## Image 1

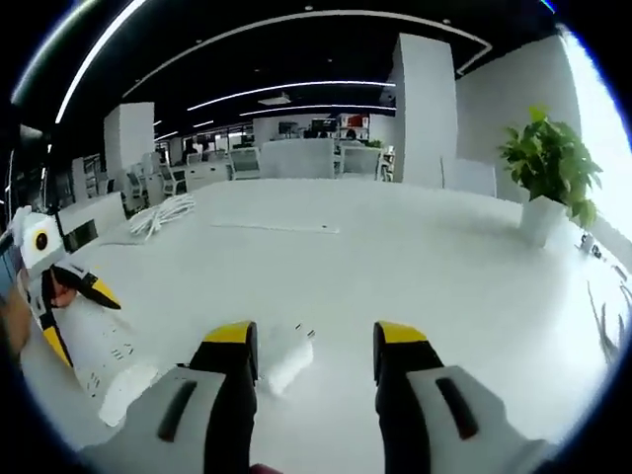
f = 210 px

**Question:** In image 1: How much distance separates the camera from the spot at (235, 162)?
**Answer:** 2.46 m

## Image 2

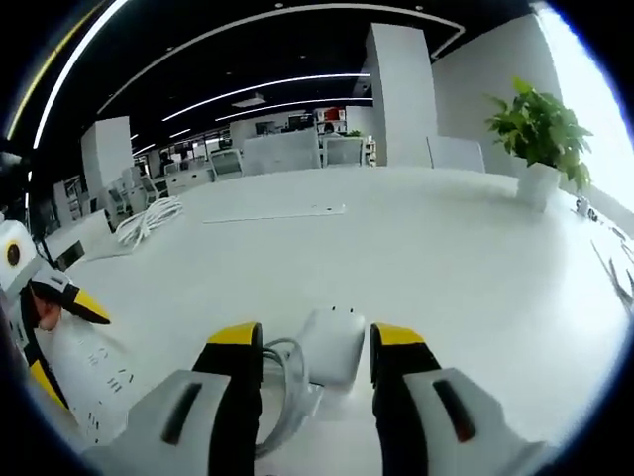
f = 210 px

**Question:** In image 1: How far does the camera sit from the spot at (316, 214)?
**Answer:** 0.49 m

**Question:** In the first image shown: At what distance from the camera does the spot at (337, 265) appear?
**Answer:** 0.29 m

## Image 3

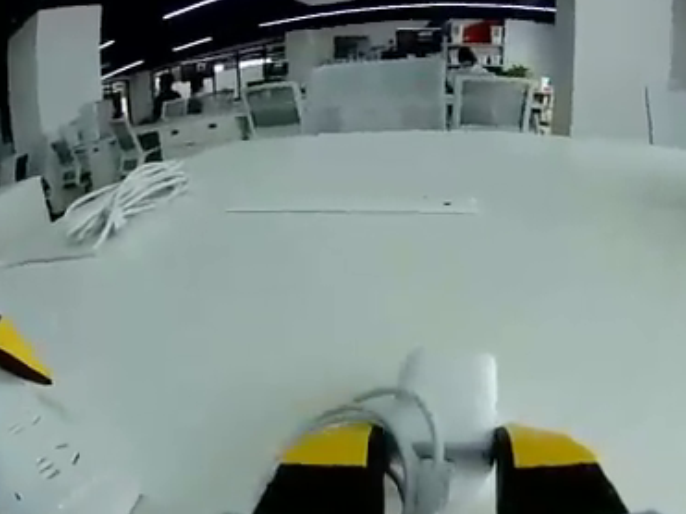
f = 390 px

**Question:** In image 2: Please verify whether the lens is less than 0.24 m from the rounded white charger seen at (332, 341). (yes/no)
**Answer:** Yes

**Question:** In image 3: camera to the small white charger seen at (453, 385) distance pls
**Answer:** 0.12 m

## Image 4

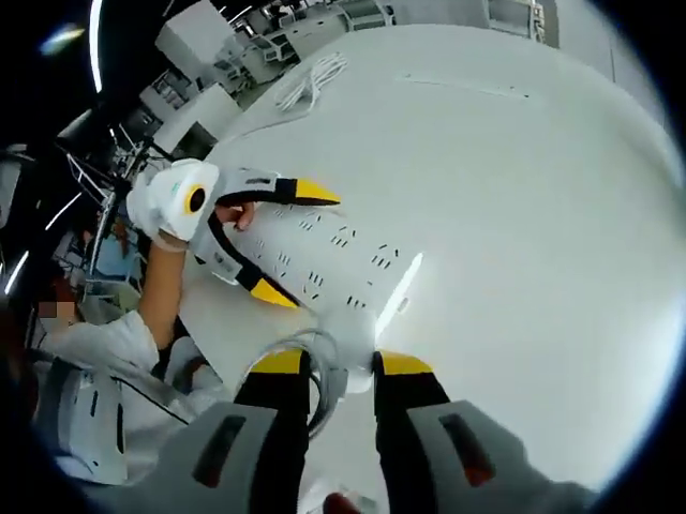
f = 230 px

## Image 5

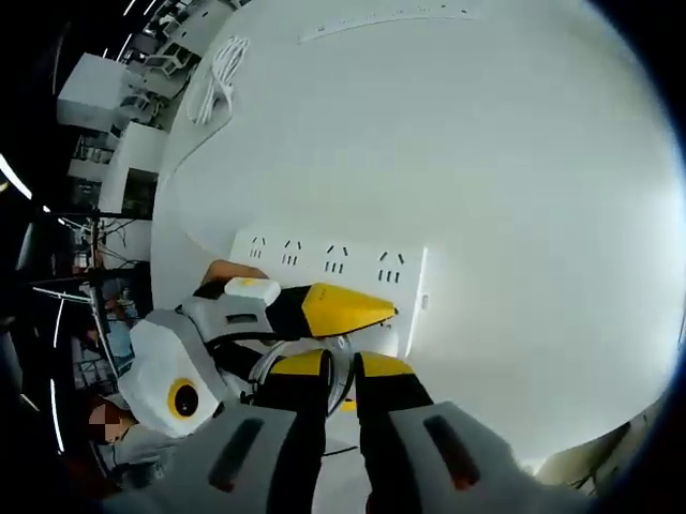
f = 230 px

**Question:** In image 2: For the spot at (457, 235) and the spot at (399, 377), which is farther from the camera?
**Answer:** The spot at (457, 235)

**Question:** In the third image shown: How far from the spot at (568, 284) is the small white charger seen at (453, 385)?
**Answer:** 0.16 m

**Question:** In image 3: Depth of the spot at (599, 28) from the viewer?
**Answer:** 1.79 m

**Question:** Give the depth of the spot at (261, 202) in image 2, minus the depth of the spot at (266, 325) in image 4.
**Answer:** 0.25 m

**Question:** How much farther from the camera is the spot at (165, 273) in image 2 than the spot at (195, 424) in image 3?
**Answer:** 0.07 m

